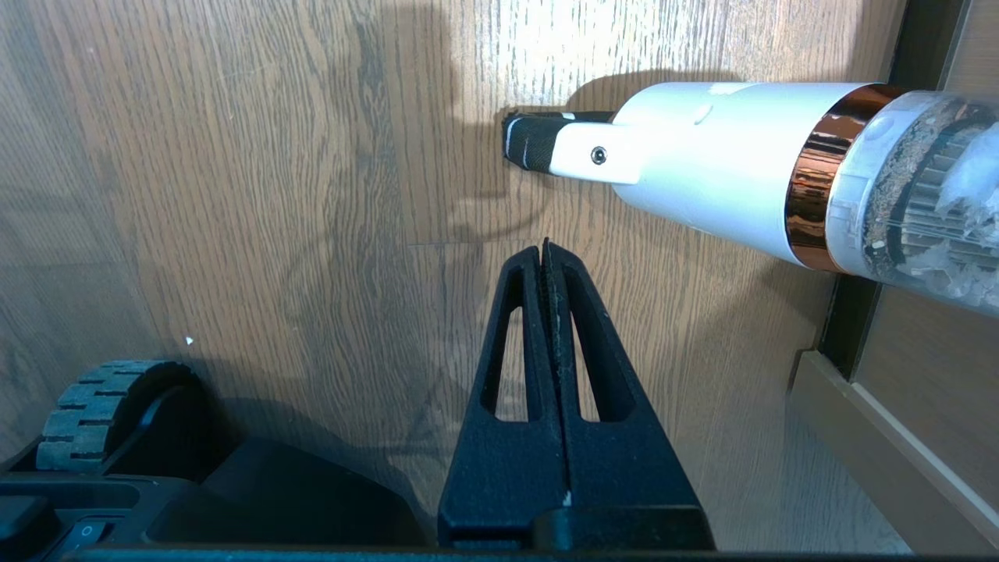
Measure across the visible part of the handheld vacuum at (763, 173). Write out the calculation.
Real span ≈ 7.0 cm
Opposite edges: (744, 245), (787, 83)
Span in the image = √((787 − 744)² + (245 − 83)²) = 168 px
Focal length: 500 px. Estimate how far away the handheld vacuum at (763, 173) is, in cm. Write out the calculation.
Distance from the camera = focal length × real span / span in the image = 500 × 7.0 / 168 = 20.8 cm
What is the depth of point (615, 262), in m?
0.436
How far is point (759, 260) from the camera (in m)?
0.435
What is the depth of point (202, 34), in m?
0.366
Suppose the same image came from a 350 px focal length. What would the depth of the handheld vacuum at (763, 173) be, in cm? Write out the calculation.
Distance from the camera = focal length × real span / span in the image = 350 × 7.0 / 168 = 14.6 cm
